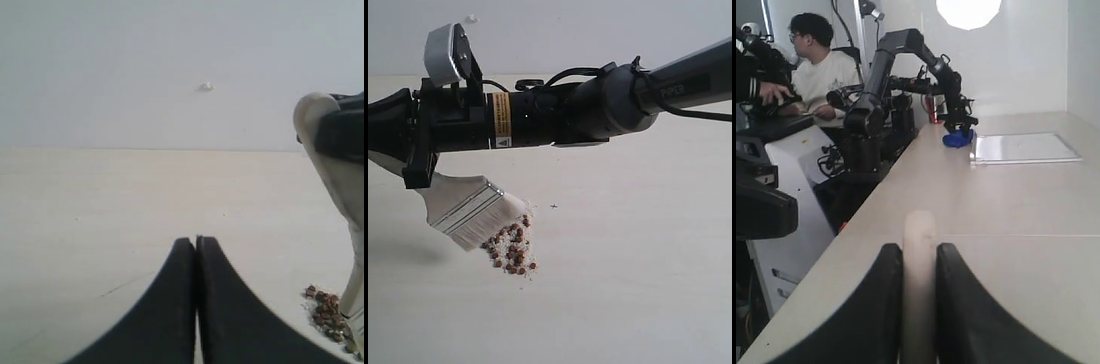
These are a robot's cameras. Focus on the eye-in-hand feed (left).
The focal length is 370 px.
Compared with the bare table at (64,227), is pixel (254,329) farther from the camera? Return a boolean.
False

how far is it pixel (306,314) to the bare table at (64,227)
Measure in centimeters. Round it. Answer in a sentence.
The distance separating pixel (306,314) and the bare table at (64,227) is roughly 30 centimeters.

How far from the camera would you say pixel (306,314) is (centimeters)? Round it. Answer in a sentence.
From where the picture was taken, pixel (306,314) is about 38 centimeters away.

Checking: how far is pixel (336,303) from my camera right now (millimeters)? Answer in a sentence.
The distance from the camera to pixel (336,303) is 394 millimeters.

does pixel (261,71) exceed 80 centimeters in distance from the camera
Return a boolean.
False

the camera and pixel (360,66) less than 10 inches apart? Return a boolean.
False

